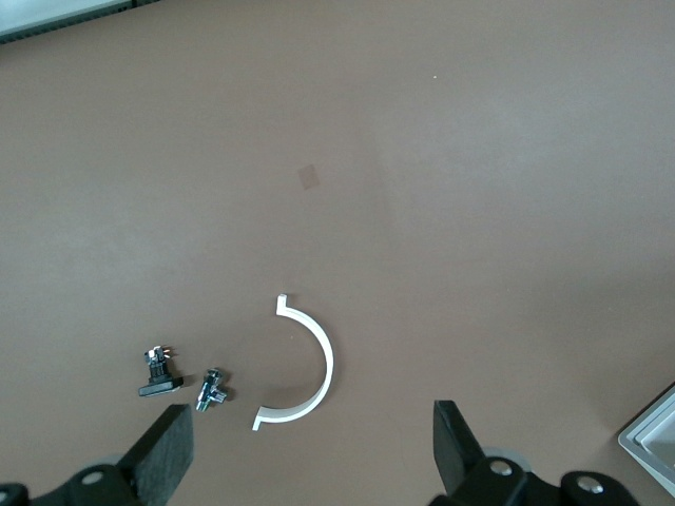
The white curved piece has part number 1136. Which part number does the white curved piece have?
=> Part number 1136
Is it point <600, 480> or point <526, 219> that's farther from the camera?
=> point <526, 219>
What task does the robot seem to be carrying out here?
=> It seems to be getting ready to pick up small parts from a flat surface, though nothing is in its grip yet.
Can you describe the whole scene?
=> A mostly bare, brownish-grey surface holds a white curved piece and two small dark parts with shiny metal bits. Black gripper fingers reach in from the bottom edge. Parts of other objects show at the top left corner and the right edge, including a silvery tray-like one on the right.
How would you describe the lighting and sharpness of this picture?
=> The lighting is soft and fairly even with faint shadows, and the picture is reasonably sharp.
